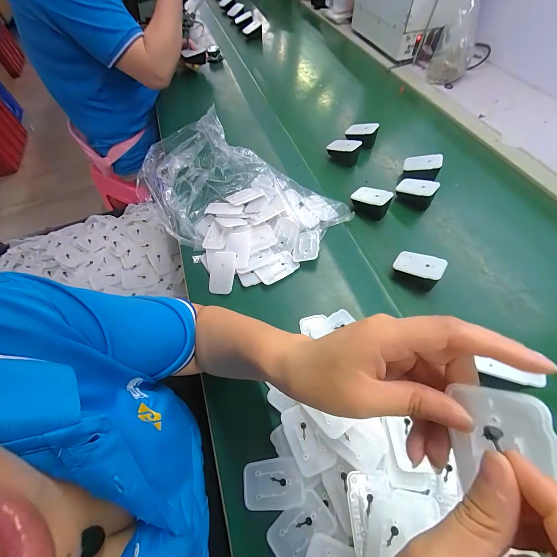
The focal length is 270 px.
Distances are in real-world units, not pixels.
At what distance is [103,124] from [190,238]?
1.770 ft

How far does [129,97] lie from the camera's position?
716 mm

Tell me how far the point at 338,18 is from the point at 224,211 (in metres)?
1.06

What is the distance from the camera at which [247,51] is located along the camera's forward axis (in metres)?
1.15

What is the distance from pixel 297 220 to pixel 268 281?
0.12m

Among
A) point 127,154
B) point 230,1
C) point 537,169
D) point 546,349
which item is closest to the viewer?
point 546,349

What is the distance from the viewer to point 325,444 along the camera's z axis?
303 millimetres

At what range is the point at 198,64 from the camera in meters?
0.85

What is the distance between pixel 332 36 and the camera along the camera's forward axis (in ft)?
3.42

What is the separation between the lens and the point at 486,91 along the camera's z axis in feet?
2.29

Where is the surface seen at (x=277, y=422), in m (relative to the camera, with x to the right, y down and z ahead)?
(-0.001, 0.178, 0.339)

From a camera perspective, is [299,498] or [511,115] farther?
[511,115]

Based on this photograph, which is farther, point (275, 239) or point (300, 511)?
point (275, 239)

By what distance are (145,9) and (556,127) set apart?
174.0 cm

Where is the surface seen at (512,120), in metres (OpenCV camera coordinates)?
(0.579, -0.390, 0.677)

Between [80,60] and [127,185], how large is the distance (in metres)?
0.36

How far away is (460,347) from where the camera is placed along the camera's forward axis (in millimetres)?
142

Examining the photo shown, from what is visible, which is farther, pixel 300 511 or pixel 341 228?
pixel 341 228

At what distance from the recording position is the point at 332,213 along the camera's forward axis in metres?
0.49

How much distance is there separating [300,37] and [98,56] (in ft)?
2.93

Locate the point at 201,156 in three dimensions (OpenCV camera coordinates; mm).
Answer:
(-169, -269, 606)

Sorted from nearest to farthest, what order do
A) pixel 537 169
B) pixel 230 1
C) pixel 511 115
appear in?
pixel 537 169 < pixel 511 115 < pixel 230 1

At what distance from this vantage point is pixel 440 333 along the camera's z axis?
0.471ft
